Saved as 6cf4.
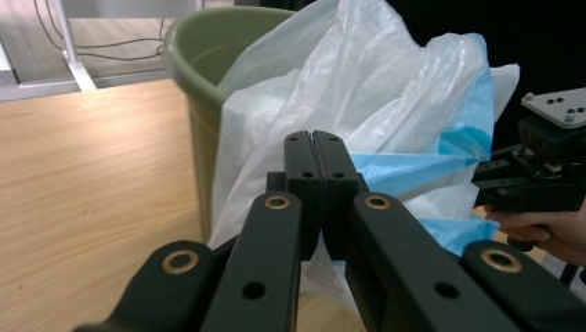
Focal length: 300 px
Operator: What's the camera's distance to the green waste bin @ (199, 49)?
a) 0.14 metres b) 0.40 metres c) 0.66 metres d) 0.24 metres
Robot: d
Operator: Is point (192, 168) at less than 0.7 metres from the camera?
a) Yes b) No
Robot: a
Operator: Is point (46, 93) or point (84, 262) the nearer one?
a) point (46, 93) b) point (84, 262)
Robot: b
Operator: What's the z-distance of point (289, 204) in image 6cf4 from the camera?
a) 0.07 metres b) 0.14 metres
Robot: a
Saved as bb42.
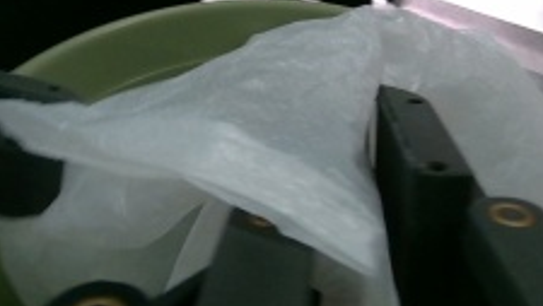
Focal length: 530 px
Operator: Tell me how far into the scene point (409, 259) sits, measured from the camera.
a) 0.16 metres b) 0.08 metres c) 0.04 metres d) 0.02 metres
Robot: b
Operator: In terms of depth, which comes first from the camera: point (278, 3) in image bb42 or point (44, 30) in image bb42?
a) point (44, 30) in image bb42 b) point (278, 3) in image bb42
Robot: b
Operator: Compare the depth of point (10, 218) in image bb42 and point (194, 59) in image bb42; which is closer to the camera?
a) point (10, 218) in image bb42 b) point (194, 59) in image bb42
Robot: a
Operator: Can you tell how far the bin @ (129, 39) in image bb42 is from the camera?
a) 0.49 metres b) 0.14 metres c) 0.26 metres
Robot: c
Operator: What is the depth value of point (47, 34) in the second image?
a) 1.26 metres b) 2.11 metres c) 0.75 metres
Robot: a
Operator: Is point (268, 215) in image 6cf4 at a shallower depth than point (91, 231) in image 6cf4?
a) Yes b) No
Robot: a
